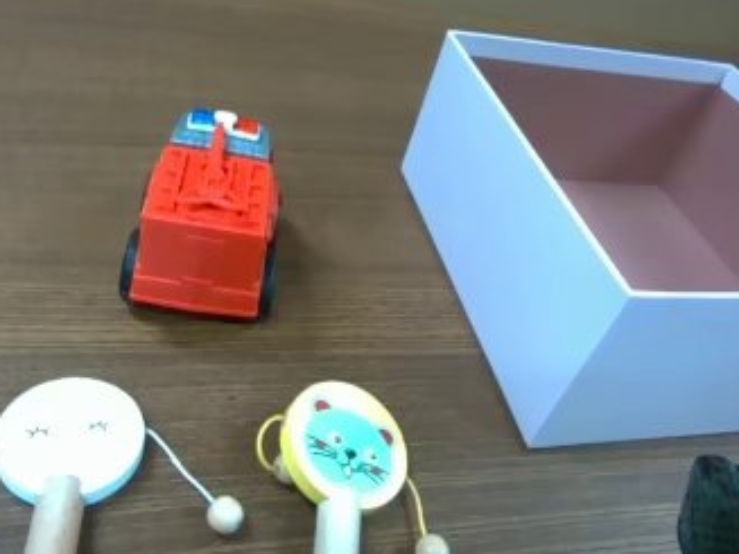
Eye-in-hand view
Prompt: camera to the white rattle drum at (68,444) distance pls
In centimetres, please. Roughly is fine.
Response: Around 25 cm.

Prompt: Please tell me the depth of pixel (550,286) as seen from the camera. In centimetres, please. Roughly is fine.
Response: About 29 cm.

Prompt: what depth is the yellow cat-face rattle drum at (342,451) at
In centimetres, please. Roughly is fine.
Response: That's 27 cm.

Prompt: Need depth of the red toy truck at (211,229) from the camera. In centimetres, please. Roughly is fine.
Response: It's about 27 cm away.

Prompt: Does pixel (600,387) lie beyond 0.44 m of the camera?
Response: No

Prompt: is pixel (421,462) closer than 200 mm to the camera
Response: No

